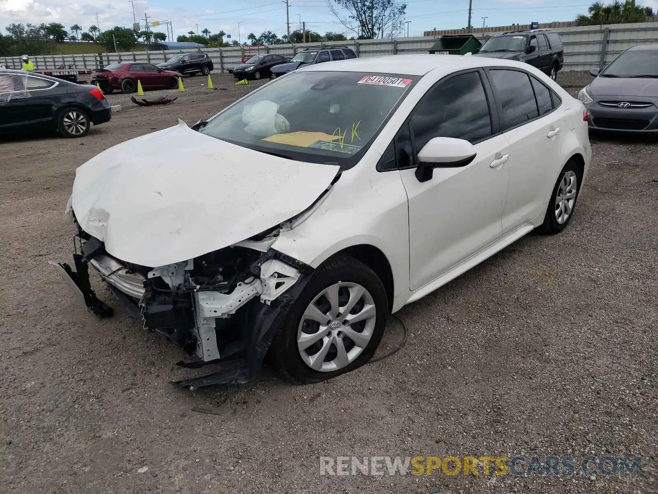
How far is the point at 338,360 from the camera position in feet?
9.44

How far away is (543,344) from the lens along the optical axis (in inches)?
128

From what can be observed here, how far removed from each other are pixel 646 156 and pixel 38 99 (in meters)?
11.2

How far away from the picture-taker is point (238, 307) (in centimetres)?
243

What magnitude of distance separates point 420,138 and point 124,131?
989 centimetres

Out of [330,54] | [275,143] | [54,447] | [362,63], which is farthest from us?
[330,54]

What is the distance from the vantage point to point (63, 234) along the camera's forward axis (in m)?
5.15

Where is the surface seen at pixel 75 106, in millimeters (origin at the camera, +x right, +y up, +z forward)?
(-5345, 2961, 10484)

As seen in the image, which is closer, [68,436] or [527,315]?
[68,436]

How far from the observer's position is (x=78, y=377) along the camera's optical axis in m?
2.97

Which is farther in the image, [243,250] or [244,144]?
[244,144]

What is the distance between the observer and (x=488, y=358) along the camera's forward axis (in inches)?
123

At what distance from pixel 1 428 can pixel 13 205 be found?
4467 millimetres

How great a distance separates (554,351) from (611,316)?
0.70 m

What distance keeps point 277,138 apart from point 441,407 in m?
1.95

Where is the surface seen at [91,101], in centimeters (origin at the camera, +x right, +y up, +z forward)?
(-509, 311, 1064)

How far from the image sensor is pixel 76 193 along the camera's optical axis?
10.6 feet

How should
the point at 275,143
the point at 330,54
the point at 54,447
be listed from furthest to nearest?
the point at 330,54, the point at 275,143, the point at 54,447

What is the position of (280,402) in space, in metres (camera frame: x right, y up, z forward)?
(-0.27, -0.86, 2.75)

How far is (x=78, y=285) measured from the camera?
3234 mm

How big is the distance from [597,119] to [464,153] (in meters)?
7.21

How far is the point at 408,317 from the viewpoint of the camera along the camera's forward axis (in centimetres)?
360

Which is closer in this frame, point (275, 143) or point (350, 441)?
point (350, 441)
